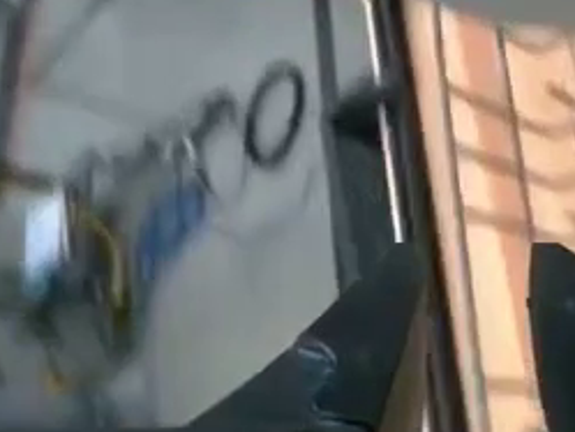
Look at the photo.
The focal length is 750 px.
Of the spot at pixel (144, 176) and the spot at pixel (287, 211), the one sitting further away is the spot at pixel (144, 176).
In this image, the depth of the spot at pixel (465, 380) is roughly 0.49 m.
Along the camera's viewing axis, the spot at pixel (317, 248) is 1.93 m out.
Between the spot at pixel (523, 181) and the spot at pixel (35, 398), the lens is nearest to the spot at pixel (523, 181).
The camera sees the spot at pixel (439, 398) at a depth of 0.49 m.
